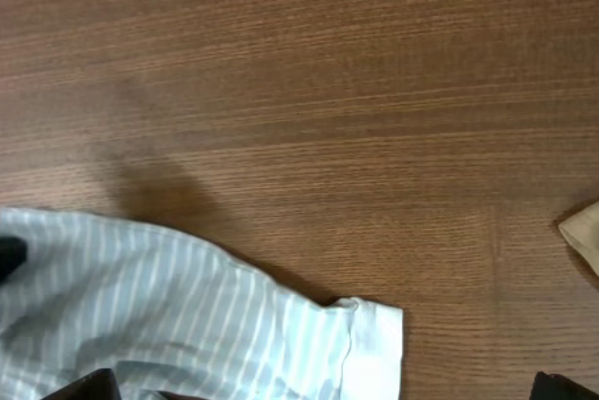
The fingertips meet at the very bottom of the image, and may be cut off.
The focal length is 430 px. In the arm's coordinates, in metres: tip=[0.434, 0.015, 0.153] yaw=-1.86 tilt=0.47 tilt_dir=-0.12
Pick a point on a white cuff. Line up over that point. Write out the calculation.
White cuff: at (369, 394)
Spot straight below the gripper: (358, 302)
Gap right in the picture ≈ 0.007 m
Gap up in the picture ≈ -0.054 m
Picture right, in the arm's axes = (cos(yaw), sin(yaw)) = (cos(-1.86), sin(-1.86)) = (-0.285, -0.958)
Picture up, in the arm's axes = (-sin(yaw), cos(yaw)) = (0.958, -0.285)
Move = gap right × picture right + gap up × picture up = 0.007 × (-0.285, -0.958) + (-0.054) × (0.958, -0.285) = (-0.054, 0.009) m
Target = tip + move = (0.434, 0.015) + (-0.054, 0.009) = (0.380, 0.024) m
Length of the move = √((-0.054)² + 0.009²) = 0.055 m
Lined up already (within 0.02 m)? 0.055 ≥ 0.02, so no
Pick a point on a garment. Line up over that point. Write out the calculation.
Garment: at (126, 298)
Spot straight below the gripper: (358, 302)
Gap right in the picture ≈ -0.150 m
Gap up in the picture ≈ -0.002 m
Picture right, in the arm's axes = (cos(yaw), sin(yaw)) = (cos(-1.86), sin(-1.86)) = (-0.285, -0.958)
Picture up, in the arm's axes = (-sin(yaw), cos(yaw)) = (0.958, -0.285)
Move = gap right × picture right + gap up × picture up = -0.150 × (-0.285, -0.958) + (-0.002) × (0.958, -0.285) = (0.041, 0.144) m
Target = tip + move = (0.434, 0.015) + (0.041, 0.144) = (0.475, 0.159) m
Length of the move = √(0.041² + 0.144²) = 0.150 m
Lined up already (within 0.02 m)? 0.150 ≥ 0.02, so no
